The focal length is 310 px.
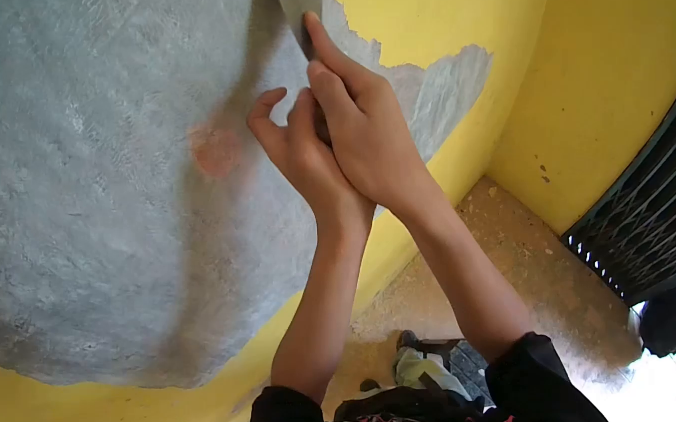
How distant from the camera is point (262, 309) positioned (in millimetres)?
562

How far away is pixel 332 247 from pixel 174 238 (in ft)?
0.557

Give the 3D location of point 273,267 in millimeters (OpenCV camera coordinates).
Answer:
(-106, 92, 491)

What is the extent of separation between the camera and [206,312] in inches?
16.41

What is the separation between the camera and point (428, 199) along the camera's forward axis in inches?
7.89

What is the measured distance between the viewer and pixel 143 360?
1.156ft

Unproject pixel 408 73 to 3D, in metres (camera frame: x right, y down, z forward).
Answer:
(0.110, -0.214, 0.436)

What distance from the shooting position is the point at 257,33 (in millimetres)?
216

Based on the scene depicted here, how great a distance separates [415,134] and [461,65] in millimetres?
193

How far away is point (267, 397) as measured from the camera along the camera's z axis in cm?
30.2

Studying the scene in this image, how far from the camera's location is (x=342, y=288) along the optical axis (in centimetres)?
25.6

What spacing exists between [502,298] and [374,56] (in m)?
0.311

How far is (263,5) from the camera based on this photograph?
0.660ft

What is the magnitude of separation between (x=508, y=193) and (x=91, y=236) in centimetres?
200.7

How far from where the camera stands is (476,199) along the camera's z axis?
5.754 feet

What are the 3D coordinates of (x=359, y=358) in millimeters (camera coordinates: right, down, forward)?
(110, 741, 1423)

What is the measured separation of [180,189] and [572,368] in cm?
199.4

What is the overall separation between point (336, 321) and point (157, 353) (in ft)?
1.027
